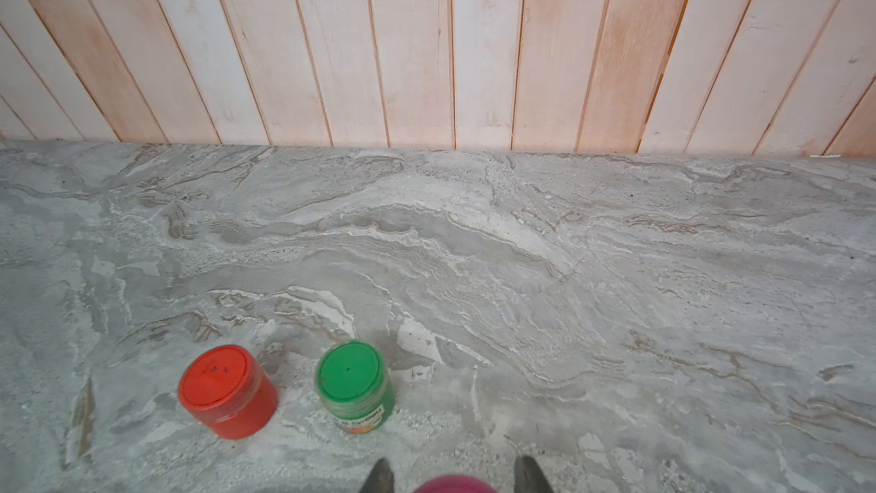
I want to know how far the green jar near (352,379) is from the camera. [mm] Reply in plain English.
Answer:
The camera sees the green jar near (352,379) at a depth of 169 mm.
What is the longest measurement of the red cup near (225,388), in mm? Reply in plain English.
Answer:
The longest visible dimension of the red cup near (225,388) is 46 mm.
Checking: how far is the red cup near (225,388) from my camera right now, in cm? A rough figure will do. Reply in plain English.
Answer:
Looking through the camera, the red cup near (225,388) is about 17 cm away.
